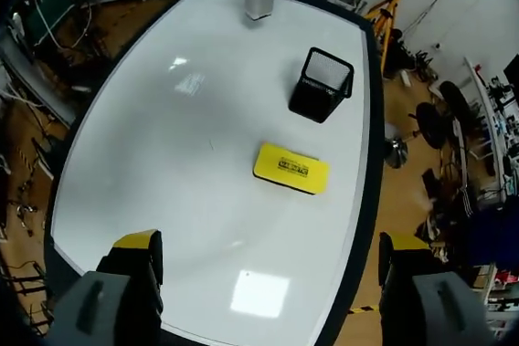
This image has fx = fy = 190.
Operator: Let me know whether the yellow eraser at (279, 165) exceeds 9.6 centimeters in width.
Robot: nope
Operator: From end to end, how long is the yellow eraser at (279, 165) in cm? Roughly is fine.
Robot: 11 centimeters
